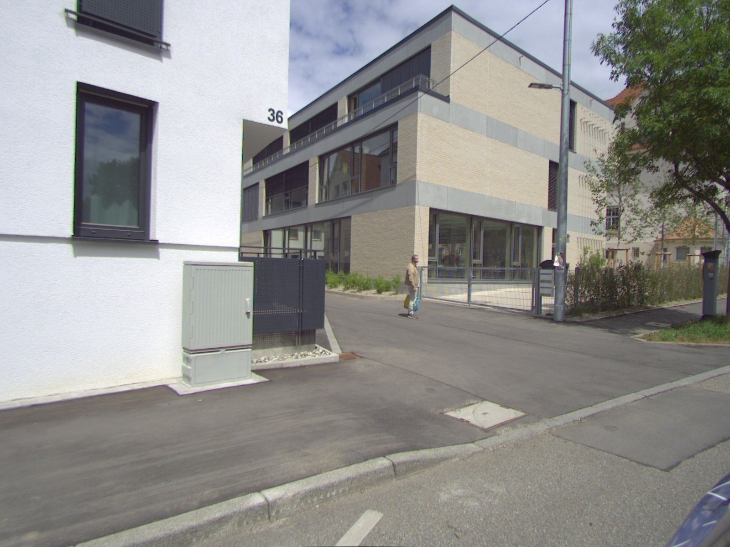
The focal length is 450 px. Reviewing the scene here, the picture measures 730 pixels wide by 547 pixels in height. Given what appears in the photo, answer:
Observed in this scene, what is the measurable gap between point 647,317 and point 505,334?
19.2 feet

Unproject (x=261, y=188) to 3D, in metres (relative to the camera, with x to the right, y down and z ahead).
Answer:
(-7.48, -5.92, 32.70)

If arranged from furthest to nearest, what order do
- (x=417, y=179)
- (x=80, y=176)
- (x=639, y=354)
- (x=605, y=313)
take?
(x=417, y=179)
(x=605, y=313)
(x=639, y=354)
(x=80, y=176)

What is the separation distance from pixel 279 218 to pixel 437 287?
14488mm

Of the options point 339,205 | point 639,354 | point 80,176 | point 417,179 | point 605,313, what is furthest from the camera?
point 339,205

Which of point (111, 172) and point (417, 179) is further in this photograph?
point (417, 179)

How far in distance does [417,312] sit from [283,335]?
7317mm

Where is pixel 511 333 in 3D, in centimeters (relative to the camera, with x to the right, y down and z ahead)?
(315, 125, 980)

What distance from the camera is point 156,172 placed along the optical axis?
521 cm

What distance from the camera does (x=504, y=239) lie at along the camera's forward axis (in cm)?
2643

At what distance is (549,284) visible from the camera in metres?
13.0

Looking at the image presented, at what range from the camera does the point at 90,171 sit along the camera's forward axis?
5009mm

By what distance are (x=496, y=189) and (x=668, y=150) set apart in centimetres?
1139

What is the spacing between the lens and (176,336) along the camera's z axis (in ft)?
17.8

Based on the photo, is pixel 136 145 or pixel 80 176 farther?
pixel 136 145

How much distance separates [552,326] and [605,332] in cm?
113

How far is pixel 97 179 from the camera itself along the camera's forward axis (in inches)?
200

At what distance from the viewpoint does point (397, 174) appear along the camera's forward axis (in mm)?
18722

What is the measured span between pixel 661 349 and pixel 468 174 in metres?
12.7

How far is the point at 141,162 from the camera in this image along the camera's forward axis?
5237mm

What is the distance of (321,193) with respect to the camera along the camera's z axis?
83.0 feet

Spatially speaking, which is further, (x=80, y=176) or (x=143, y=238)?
(x=143, y=238)

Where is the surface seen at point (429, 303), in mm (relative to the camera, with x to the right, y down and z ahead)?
(2257, 998, 15857)
